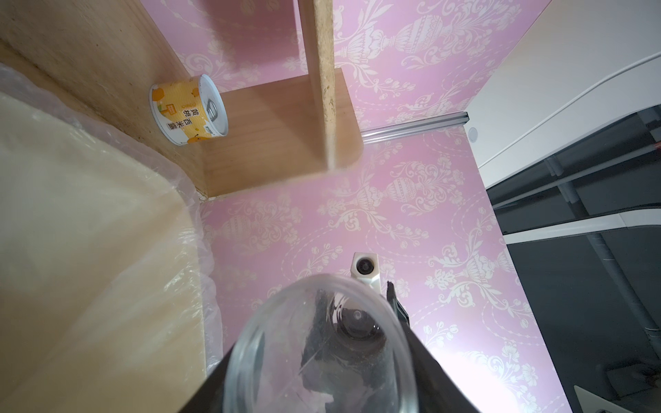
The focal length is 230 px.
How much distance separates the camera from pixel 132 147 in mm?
171

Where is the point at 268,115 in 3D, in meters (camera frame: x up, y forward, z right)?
(0.149, 0.421, -0.107)

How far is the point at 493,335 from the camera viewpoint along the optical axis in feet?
2.200

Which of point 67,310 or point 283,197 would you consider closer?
point 67,310

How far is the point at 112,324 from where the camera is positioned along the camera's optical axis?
0.189 metres

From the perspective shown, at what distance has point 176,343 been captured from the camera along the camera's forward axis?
197 millimetres

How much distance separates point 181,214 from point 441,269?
28.45 inches

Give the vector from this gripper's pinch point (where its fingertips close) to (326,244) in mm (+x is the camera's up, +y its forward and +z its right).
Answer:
(-75, 648, -6)

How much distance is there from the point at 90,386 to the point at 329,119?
305 mm

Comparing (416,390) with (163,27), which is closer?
(416,390)

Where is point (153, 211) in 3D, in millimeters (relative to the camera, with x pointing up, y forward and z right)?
(-7, 205, -155)

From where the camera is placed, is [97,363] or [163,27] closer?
[97,363]

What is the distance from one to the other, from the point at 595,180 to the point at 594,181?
11 mm

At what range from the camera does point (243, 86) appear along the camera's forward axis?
0.509 m

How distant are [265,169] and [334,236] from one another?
0.414 m

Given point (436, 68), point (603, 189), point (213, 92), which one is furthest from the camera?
point (603, 189)

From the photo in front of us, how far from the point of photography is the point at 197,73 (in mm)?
452

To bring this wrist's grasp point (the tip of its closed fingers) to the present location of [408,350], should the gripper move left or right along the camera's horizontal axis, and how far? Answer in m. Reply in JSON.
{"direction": "right", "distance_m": 0.027}

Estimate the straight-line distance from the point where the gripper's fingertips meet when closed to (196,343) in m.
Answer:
0.169

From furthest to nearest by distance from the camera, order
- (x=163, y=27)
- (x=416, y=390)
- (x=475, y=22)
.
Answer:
1. (x=475, y=22)
2. (x=163, y=27)
3. (x=416, y=390)

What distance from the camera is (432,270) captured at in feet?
2.349

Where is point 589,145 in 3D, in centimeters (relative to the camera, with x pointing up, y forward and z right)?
(38.2, 164.1, 185.2)

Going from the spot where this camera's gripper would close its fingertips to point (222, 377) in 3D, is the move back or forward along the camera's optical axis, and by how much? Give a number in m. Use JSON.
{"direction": "back", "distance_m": 0.030}

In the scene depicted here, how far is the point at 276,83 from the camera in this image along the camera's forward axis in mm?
446

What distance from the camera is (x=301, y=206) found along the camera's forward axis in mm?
774

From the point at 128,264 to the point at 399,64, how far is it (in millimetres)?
600

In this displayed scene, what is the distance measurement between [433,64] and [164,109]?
0.580m
